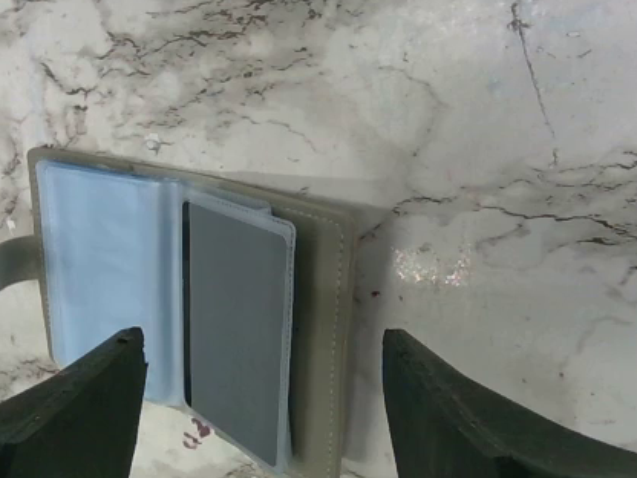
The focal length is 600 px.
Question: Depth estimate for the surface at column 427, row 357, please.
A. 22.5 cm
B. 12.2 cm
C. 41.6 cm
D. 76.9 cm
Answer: B

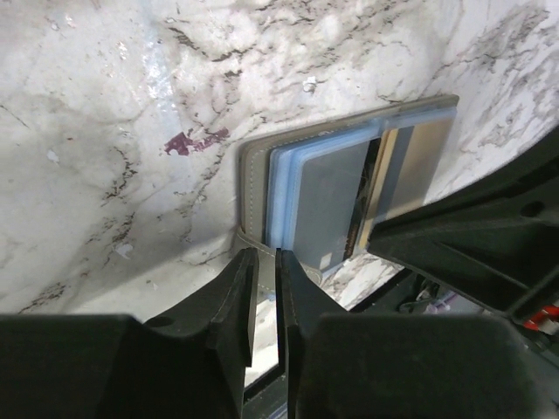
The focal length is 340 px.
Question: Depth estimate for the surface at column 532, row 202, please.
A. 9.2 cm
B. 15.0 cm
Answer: B

